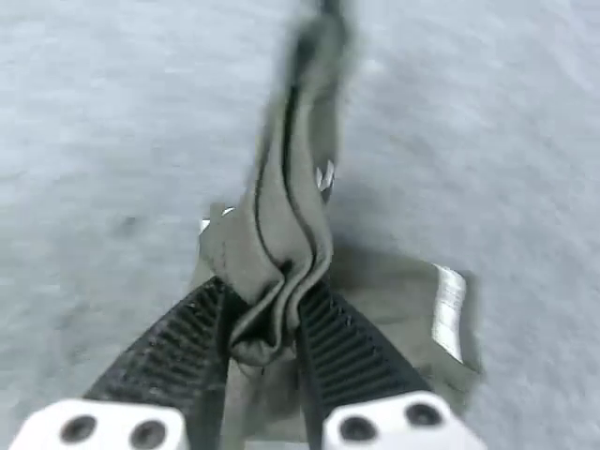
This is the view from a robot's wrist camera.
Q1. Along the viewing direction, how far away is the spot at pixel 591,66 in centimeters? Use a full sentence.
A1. Seen from the camera, the spot at pixel 591,66 lies at a depth of 27.4 cm.

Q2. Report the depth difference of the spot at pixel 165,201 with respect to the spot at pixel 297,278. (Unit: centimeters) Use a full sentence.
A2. The depth of the spot at pixel 165,201 minus the depth of the spot at pixel 297,278 comes out to 12.5 cm.

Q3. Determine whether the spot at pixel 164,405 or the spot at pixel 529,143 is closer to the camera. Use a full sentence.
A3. Comparing the spot at pixel 164,405 and the spot at pixel 529,143, the smaller distance from the camera belongs to the spot at pixel 164,405.

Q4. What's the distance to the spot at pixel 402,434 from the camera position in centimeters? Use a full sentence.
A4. Looking through the camera, the spot at pixel 402,434 is about 7.3 cm away.

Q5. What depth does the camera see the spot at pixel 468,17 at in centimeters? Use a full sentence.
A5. From the viewpoint of this photo, the spot at pixel 468,17 is 26.9 cm away.

